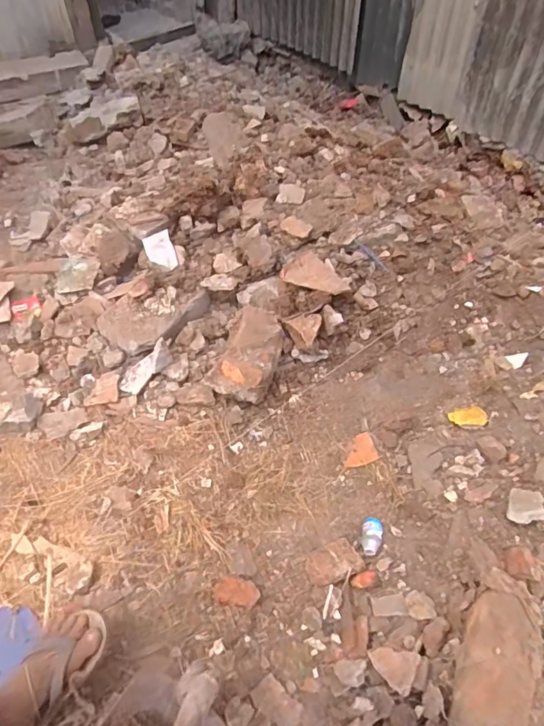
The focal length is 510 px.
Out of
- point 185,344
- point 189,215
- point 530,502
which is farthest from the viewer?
point 189,215

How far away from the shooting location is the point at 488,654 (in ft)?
2.391

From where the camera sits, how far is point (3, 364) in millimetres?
1431

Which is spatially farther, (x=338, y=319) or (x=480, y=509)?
(x=338, y=319)

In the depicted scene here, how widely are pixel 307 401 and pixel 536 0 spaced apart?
2.054 m

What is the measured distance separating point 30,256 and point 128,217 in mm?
362

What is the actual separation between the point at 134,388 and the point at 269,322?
40.4cm

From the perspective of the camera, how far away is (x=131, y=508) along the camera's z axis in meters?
1.158

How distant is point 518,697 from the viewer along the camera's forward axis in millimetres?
722

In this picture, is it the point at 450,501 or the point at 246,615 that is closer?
the point at 246,615

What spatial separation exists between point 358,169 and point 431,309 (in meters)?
0.562

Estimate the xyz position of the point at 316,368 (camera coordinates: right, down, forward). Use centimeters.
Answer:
(12.4, 1.4, 141.5)

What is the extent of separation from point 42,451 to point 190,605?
55.1cm

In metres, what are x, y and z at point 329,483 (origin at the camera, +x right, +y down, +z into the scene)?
(0.136, 0.287, 1.212)

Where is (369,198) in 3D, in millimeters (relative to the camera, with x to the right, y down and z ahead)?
(305, -516, 1598)

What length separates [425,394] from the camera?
1.382m

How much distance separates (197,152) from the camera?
1895mm

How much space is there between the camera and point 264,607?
1.013 metres

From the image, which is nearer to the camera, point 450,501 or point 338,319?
point 450,501

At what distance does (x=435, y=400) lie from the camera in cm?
137.1

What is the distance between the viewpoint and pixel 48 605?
1025mm

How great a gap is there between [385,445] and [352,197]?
0.793 meters

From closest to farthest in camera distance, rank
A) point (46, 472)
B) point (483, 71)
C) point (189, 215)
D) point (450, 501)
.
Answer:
1. point (450, 501)
2. point (46, 472)
3. point (189, 215)
4. point (483, 71)
